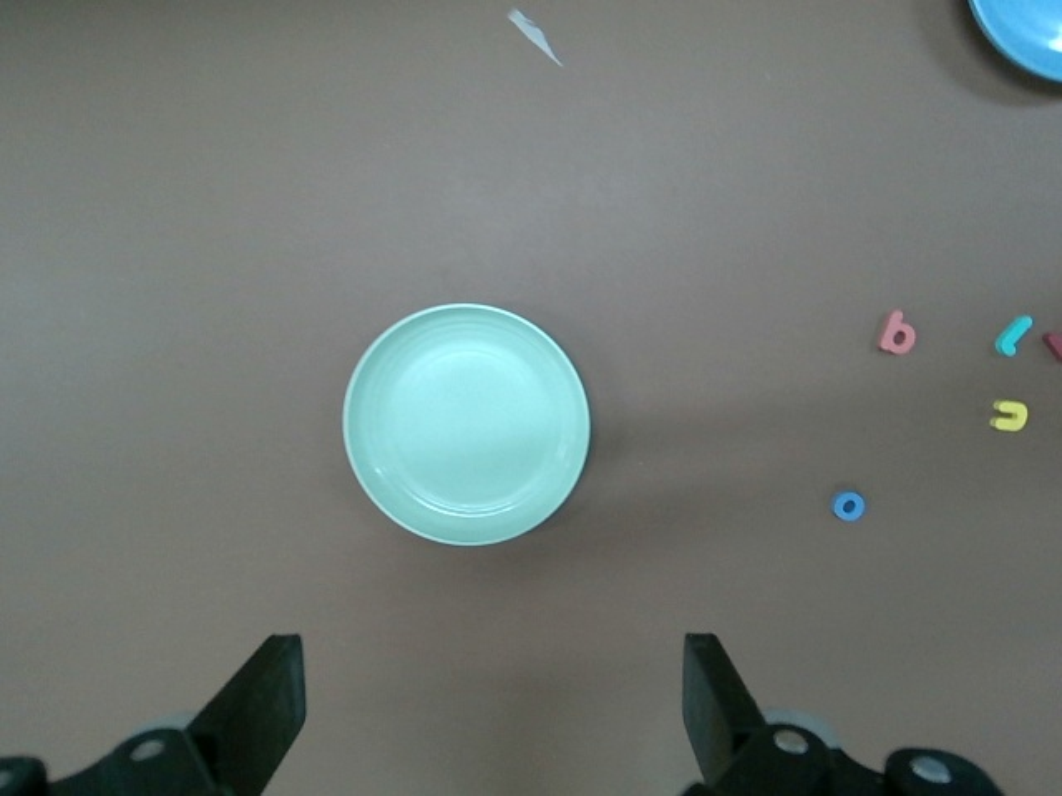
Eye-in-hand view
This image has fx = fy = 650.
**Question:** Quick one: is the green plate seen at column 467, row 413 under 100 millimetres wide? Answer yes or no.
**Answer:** No

